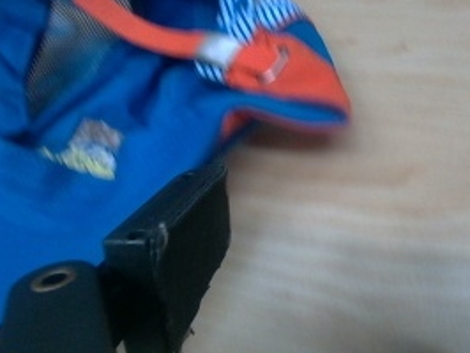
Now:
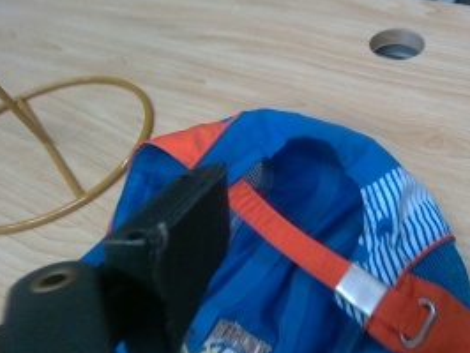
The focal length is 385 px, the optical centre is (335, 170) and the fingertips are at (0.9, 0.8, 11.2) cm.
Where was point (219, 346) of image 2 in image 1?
[85, 144]
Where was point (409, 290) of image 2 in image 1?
[263, 41]
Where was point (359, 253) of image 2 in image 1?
[216, 25]
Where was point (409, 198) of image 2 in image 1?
out of view
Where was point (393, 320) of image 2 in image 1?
[250, 64]
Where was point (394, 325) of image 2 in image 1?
[252, 67]
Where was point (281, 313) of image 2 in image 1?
[151, 108]
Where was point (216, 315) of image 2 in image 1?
[78, 115]
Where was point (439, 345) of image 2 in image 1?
[294, 73]
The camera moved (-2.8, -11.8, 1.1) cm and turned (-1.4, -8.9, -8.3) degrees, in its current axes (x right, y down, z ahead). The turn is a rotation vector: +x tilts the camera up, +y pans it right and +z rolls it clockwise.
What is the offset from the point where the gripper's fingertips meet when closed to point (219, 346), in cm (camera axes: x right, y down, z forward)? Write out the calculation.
In image 1: (85, 144)
Lens distortion: small
Corrected for the turn = (85, 144) rotated by (1.4, 8.9, 8.3) degrees = (168, 108)
Disparity in y = 108 − 346 = -238 px
Pixels from centre = 108 − 170 = -62 px
Depth = (focal length × move down − pixels from centre × move ahead) ÷ disparity = (385 × (-11.8) − (-62) × 1.1) ÷ (-238) = (-4543 − (-68.2)) ÷ (-238) = -4474.8 ÷ (-238) = 18.8 cm
Right of the camera = (x − centre x) × depth ÷ focal length = (219 − 335) × 18.8 ÷ 385 = -5.7 cm
Down from the camera = (y − centre y) × depth ÷ focal length = (346 − 170) × 18.8 ÷ 385 = 8.6 cm
Offset = (right, down, depth) − fingertips = (-5.7, 8.6, 18.8) − (0.9, 0.8, 11.2) = (-6.6, 7.8, 7.6) cm
Would closing now pinch that exact spot? no
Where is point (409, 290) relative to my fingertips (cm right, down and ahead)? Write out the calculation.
In image 1: (263, 41)
Lens distortion: small
Corrected for the turn = (263, 41) rotated by (1.4, 8.9, 8.3) degrees = (343, 27)
Disparity in y = 27 − 290 = -263 px
Pixels from centre = 27 − 170 = -143 px
Depth = (focal length × move down − pixels from centre × move ahead) ÷ disparity = (385 × (-11.8) − (-143) × 1.1) ÷ (-263) = (-4543 − (-157.3)) ÷ (-263) = -4385.7 ÷ (-263) = 16.7 cm
Right of the camera = (x − centre x) × depth ÷ focal length = (409 − 335) × 16.7 ÷ 385 = 3.2 cm
Down from the camera = (y − centre y) × depth ÷ focal length = (290 − 170) × 16.7 ÷ 385 = 5.2 cm
Offset = (right, down, depth) − fingertips = (3.2, 5.2, 16.7) − (0.9, 0.8, 11.2) = (2.3, 4.4, 5.5) cm
Would closing now pinch that exact spot? no
